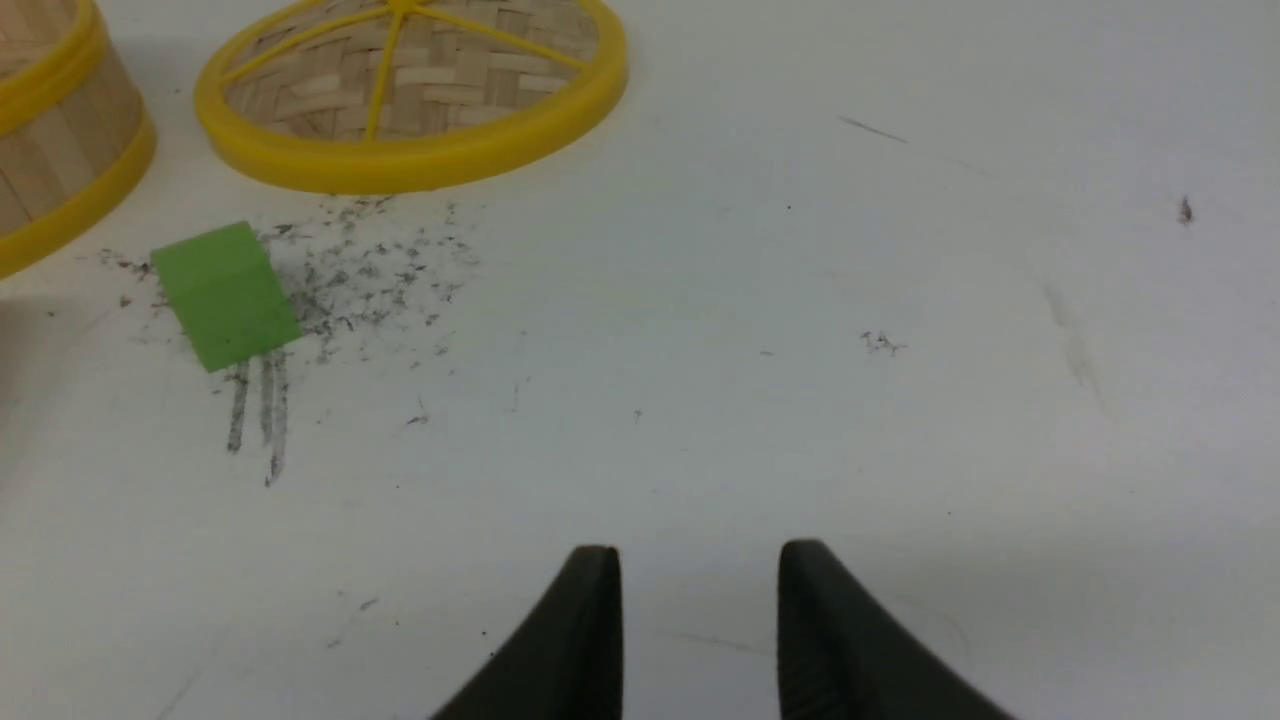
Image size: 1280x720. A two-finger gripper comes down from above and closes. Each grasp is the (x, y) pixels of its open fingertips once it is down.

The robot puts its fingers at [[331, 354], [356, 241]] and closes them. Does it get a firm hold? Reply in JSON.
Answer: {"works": false, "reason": "misses"}

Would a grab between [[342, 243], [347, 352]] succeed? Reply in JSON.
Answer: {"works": false, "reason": "misses"}

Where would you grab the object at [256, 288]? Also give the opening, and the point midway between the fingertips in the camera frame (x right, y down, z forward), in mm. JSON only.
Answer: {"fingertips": [[154, 344], [314, 288]], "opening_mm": 57, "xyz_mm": [-154, -22, 332]}

